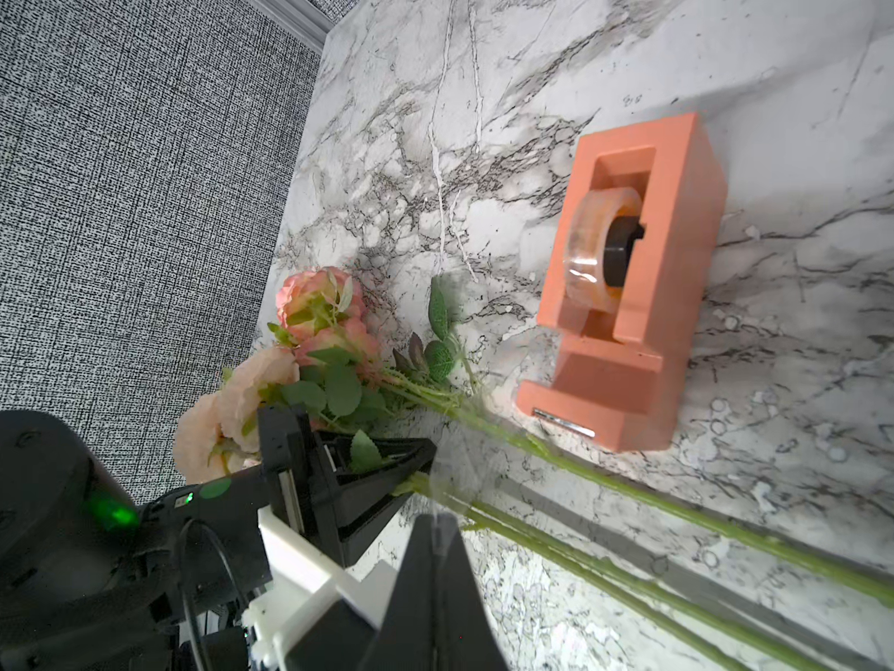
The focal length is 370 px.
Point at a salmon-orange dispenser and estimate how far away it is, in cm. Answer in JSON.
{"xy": [615, 359], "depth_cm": 15.8}
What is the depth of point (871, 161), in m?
0.139
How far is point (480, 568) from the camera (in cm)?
22.3
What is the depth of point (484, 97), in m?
0.310
